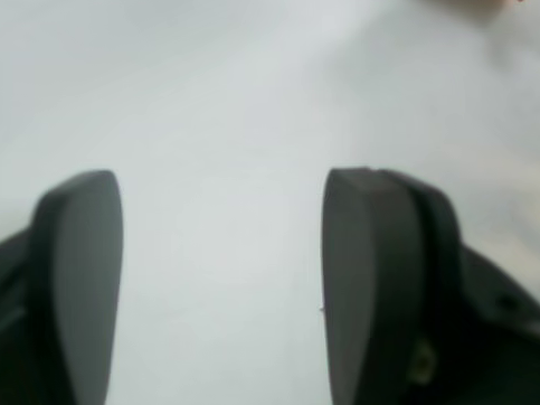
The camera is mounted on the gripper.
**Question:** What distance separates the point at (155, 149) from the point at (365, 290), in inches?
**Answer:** 3.8

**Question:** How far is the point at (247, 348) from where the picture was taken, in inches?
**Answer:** 7.0

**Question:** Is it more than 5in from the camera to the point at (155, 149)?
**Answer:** Yes

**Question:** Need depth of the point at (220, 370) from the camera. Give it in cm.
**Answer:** 17.2

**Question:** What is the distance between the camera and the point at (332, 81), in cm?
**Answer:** 19.8

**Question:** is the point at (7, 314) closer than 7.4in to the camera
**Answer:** Yes

